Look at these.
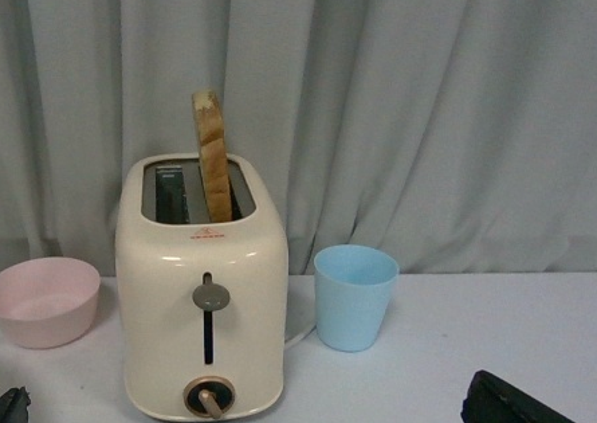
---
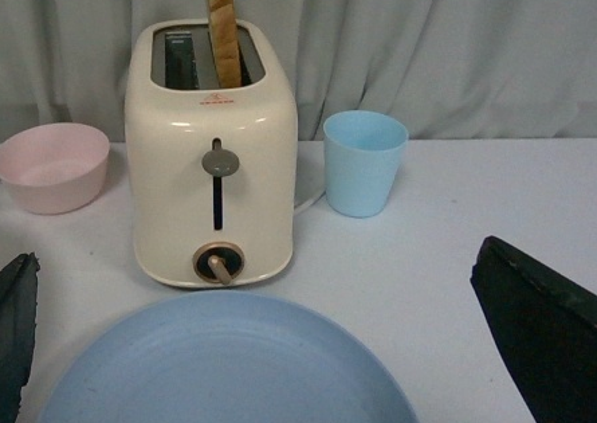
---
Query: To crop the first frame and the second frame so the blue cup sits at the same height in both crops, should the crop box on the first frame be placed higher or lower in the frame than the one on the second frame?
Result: lower
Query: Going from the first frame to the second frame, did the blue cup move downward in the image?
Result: no
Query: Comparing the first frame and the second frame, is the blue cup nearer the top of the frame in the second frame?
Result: yes
